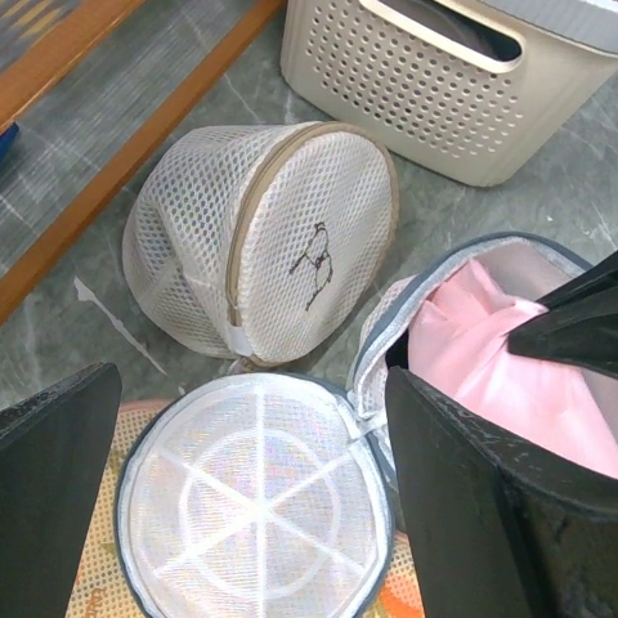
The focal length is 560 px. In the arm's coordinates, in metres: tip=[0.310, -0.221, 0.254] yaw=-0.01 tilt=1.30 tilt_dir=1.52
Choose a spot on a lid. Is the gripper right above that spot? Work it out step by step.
Lid: at (254, 527)
Where the gripper would land: (224, 469)
Offset right in the picture ≈ 0.018 m
Offset up in the picture ≈ -0.031 m
Picture right, in the arm's axes = (cos(yaw), sin(yaw)) = (cos(-0.01), sin(-0.01)) = (1.000, -0.010)
Picture up, in the arm's axes = (-sin(yaw), cos(yaw)) = (0.010, 1.000)
Move = offset right × picture right + offset up × picture up = 0.018 × (1.000, -0.010) + (-0.031) × (0.010, 1.000) = (0.018, -0.031) m
Target = tip + move = (0.310, -0.221) + (0.018, -0.031) = (0.328, -0.252) m
Distance to move = √(0.018² + (-0.031)²) = 0.036 m
Lined up (within 0.02 m)? 0.036 ≥ 0.02, so no
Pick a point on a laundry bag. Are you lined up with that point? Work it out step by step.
Laundry bag: at (262, 222)
Where the gripper would land: (224, 469)
Offset right in the picture ≈ 0.012 m
Offset up in the picture ≈ 0.115 m
Picture right, in the arm's axes = (cos(yaw), sin(yaw)) = (cos(-0.01), sin(-0.01)) = (1.000, -0.010)
Picture up, in the arm's axes = (-sin(yaw), cos(yaw)) = (0.010, 1.000)
Move = offset right × picture right + offset up × picture up = 0.012 × (1.000, -0.010) + 0.115 × (0.010, 1.000) = (0.013, 0.115) m
Target = tip + move = (0.310, -0.221) + (0.013, 0.115) = (0.323, -0.106) m
Distance to move = √(0.013² + 0.115²) = 0.116 m
Lined up (within 0.02 m)? 0.116 ≥ 0.02, so no
